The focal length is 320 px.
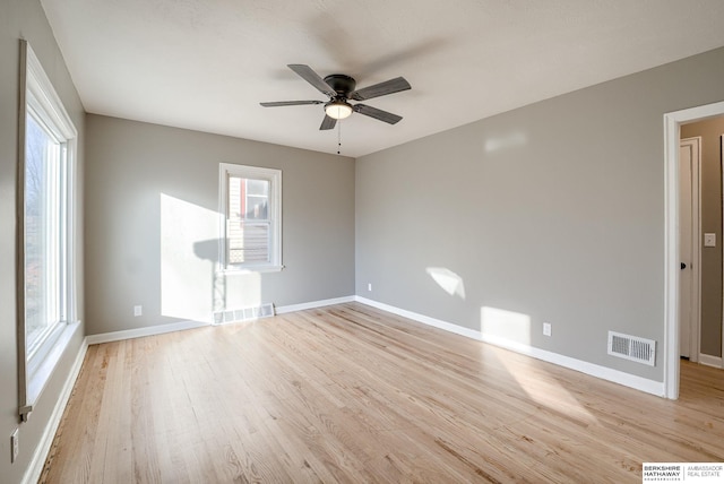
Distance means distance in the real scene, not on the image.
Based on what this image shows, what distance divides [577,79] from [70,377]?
16.8ft

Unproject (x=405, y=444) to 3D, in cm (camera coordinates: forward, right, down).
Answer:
(201, 27, 126)

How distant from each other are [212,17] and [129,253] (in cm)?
312

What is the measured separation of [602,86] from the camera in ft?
9.59

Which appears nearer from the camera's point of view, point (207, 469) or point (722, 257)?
point (207, 469)

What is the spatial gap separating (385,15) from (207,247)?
366 centimetres

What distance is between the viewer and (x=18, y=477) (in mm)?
1525

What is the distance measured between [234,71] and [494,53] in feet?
6.94

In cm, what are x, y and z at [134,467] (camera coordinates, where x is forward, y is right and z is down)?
(182, -128, 127)

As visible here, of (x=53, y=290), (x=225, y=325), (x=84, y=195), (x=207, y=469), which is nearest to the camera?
(x=207, y=469)

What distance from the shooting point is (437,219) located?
451 centimetres

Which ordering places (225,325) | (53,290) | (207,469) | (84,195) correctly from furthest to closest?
(225,325) > (84,195) > (53,290) > (207,469)

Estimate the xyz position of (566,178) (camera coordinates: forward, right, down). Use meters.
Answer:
(3.18, 2.00, -0.63)

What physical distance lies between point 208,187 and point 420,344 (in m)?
3.49

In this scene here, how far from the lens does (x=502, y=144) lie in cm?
370

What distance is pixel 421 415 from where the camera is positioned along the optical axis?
2.33 meters

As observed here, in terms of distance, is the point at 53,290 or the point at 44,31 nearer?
the point at 44,31

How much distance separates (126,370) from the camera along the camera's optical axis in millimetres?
3084

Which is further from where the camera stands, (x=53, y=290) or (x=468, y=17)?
(x=53, y=290)

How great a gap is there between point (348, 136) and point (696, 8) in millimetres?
3449

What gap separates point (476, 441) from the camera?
2.05 m

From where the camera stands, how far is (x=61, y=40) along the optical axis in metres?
2.33

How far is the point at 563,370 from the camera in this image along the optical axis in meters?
3.11
